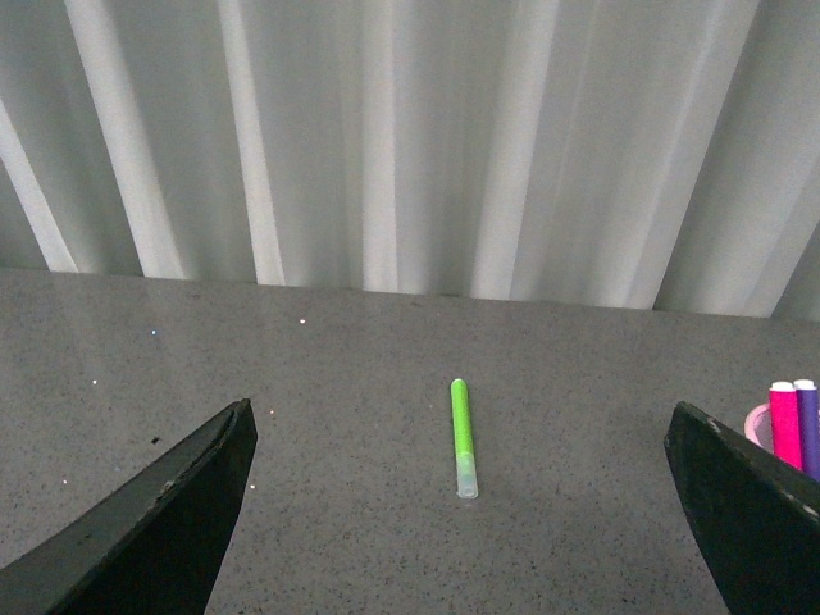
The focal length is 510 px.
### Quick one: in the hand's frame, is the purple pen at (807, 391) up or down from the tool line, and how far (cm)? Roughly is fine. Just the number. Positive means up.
-15

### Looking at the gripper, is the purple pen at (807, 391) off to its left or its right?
right

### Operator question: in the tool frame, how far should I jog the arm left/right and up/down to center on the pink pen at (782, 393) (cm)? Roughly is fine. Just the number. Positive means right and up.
(25, -16)

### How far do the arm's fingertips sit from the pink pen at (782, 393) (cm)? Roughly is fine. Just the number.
36

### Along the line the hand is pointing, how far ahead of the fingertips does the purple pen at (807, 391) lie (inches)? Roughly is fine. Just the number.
8

